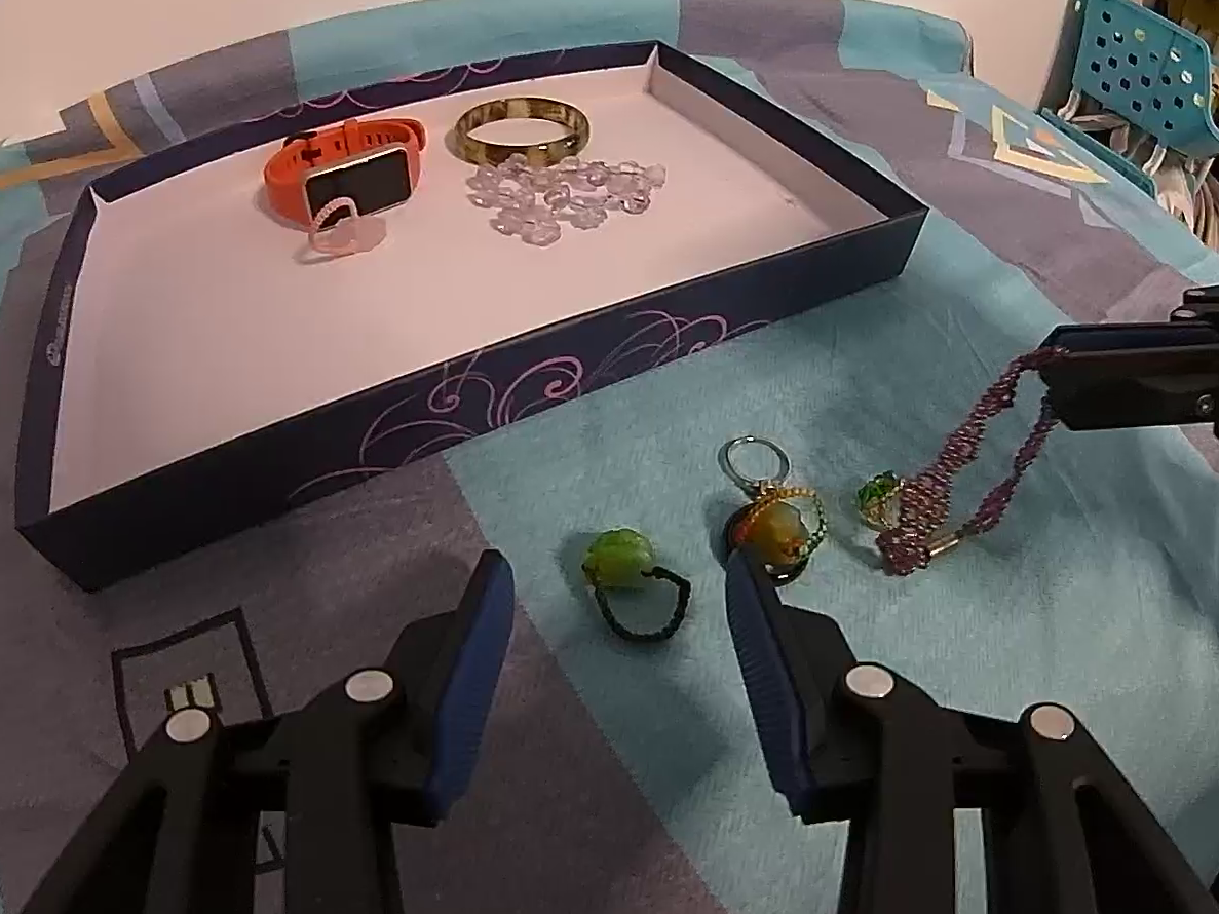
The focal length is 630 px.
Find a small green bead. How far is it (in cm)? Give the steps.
Pixel: (615, 559)
Opposite edges: (584, 558), (654, 558)
Apparent size = 654 − 584 = 70 px
Real size ≈ 1.5 cm
Distance from the camera = focal length × real size ÷ apparent size = 630 × 1.5 ÷ 70 = 13.5 cm
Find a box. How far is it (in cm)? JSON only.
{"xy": [211, 383], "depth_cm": 16.3}
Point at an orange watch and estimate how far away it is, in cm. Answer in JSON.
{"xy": [353, 160], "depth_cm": 20.3}
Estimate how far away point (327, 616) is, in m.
0.13
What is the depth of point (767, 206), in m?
0.25
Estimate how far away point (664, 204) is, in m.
0.24
